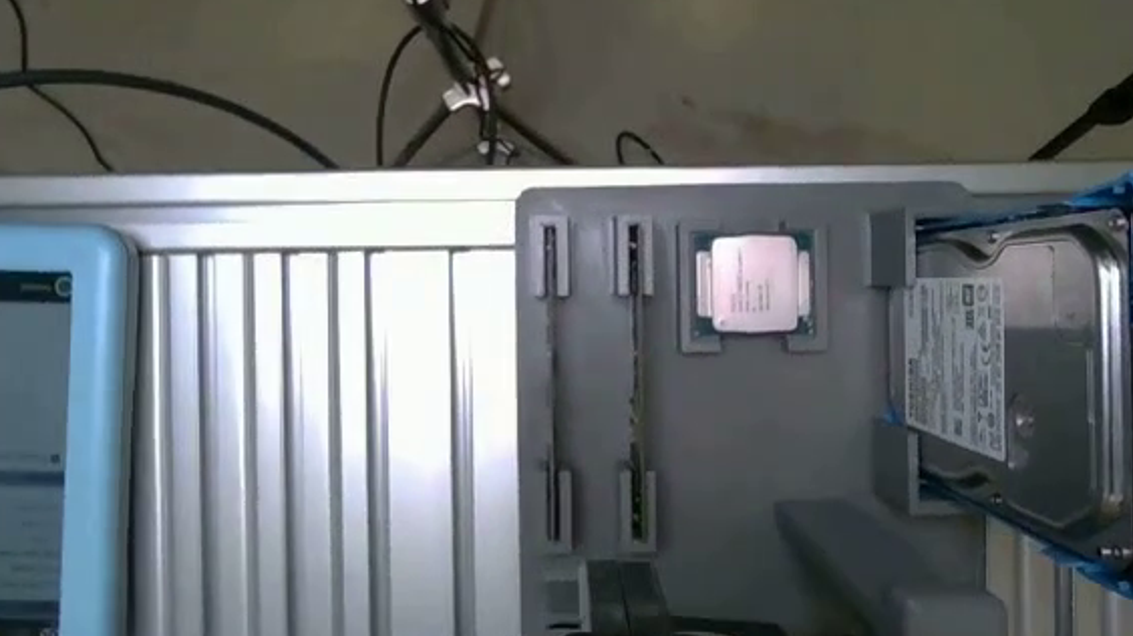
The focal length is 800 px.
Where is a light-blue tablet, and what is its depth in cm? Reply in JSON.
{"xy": [19, 308], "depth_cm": 33.8}
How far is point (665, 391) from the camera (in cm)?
35.9
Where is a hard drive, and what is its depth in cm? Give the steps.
Pixel: (1043, 403)
Edges: (1044, 216), (1044, 540)
Span in pixels = 540 - 216 = 324 px
True span ~ 10.1 cm
Distance from the camera = focal length * true span / span in pixels = 800 * 10.1 / 324 = 24.9 cm
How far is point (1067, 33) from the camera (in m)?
1.23
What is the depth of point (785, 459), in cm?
35.9
